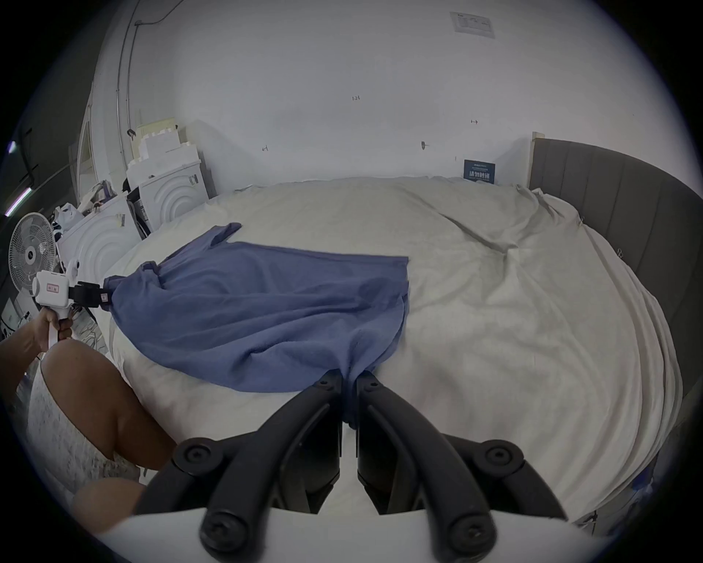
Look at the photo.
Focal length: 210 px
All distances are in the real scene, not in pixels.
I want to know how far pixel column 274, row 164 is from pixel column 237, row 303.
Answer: 1.249 m
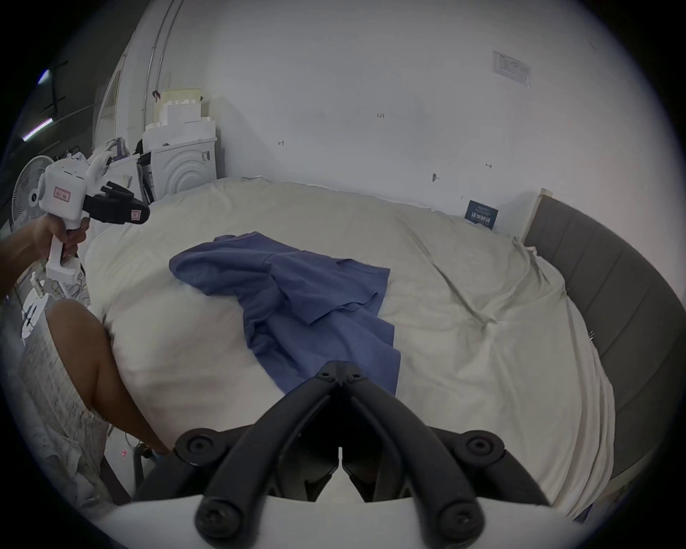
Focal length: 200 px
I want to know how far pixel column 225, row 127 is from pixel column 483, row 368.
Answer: 2.009 m
